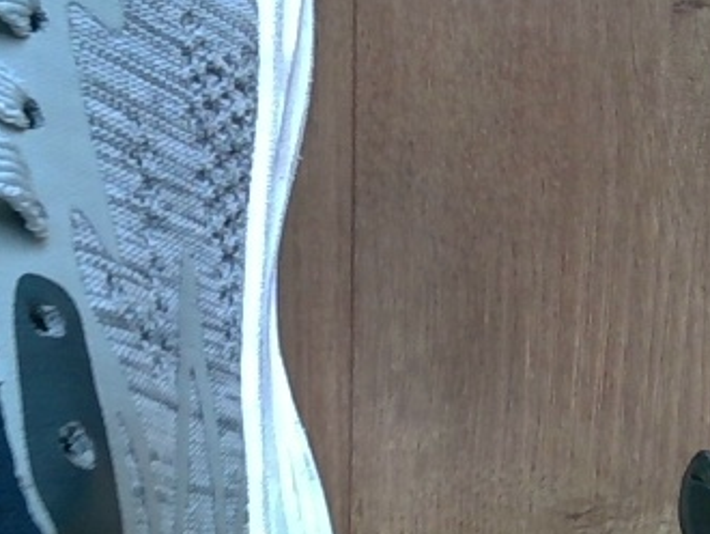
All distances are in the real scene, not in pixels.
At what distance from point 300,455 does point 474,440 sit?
1.42 inches

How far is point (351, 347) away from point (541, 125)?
5.7 centimetres

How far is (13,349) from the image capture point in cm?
7.7

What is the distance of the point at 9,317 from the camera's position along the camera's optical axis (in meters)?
0.078

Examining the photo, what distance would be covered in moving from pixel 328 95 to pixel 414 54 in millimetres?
19

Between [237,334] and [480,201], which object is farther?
[480,201]

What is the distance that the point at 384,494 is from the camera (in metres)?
0.181

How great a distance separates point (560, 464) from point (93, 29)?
125 millimetres

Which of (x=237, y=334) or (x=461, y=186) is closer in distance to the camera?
(x=237, y=334)

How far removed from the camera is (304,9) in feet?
0.532

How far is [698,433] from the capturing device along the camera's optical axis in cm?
17.6

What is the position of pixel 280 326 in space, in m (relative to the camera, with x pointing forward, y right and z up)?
(0.178, -0.016, -0.012)

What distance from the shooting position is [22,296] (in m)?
0.081

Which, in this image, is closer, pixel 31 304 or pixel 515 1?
pixel 31 304

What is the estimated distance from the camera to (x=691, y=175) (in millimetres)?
170

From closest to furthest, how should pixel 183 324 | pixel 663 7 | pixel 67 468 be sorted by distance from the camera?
pixel 67 468 < pixel 183 324 < pixel 663 7

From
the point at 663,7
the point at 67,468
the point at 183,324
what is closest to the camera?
the point at 67,468

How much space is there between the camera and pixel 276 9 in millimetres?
147

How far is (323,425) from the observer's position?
0.594ft

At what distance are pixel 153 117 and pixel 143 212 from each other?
1.5 centimetres

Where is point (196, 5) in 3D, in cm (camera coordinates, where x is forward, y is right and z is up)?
(12.5, -2.3, 3.9)

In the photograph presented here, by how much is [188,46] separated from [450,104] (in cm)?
6.4

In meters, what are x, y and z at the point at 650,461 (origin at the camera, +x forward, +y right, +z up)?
(0.177, 0.058, -0.039)
